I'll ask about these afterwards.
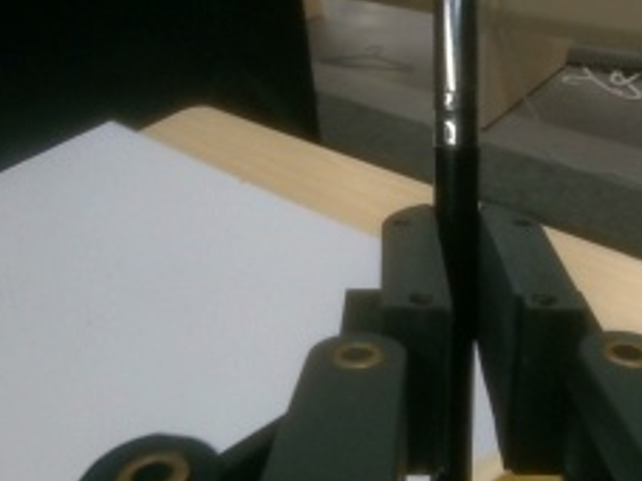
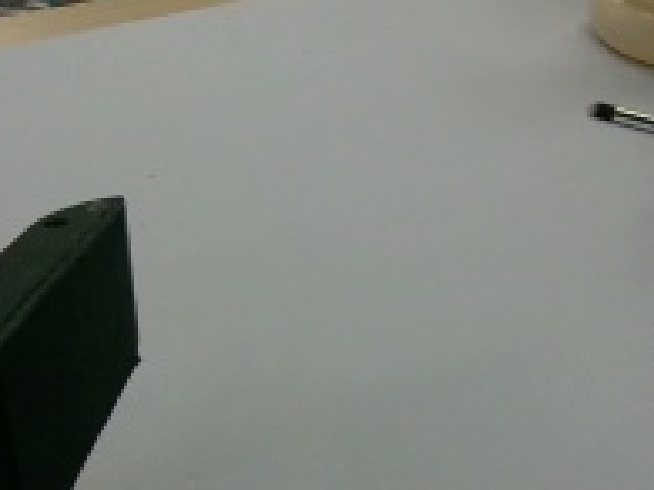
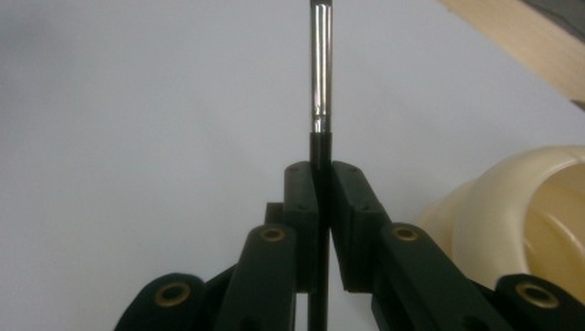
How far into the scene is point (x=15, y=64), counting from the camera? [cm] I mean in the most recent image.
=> 25.0
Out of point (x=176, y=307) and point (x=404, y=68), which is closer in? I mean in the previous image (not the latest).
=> point (x=176, y=307)
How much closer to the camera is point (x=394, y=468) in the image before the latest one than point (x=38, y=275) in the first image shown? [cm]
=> 24.1
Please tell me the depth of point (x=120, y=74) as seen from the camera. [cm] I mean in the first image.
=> 108.6
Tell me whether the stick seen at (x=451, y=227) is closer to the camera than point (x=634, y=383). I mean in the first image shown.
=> no
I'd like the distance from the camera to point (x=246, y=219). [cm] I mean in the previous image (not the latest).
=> 29.7
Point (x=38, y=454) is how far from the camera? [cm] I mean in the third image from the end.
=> 33.6
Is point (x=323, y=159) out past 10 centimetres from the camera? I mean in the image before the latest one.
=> yes
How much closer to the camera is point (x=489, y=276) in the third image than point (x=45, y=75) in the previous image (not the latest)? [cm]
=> 27.7
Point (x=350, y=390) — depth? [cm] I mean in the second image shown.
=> 23.3
